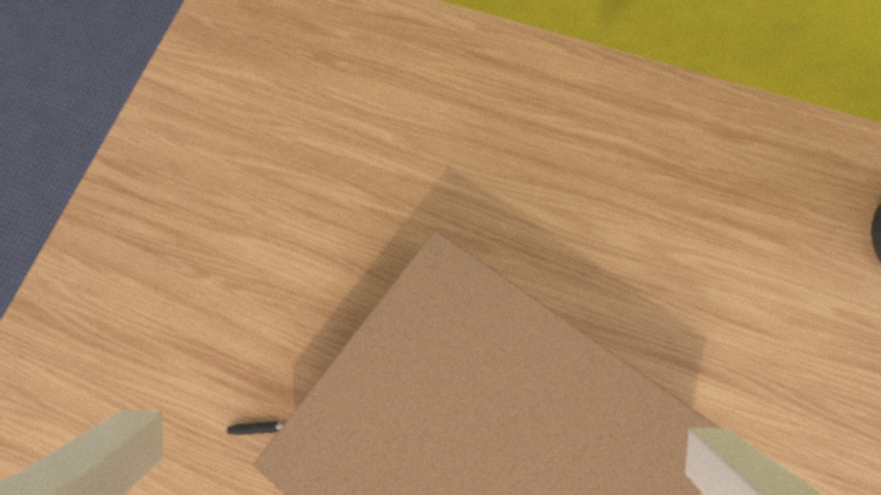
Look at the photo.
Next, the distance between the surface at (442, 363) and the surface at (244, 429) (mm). 173
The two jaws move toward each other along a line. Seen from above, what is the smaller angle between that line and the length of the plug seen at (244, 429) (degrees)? 6
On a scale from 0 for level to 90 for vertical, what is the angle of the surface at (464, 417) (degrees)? 0
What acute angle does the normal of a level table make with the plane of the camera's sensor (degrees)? 74
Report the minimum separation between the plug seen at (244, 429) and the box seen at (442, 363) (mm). 13
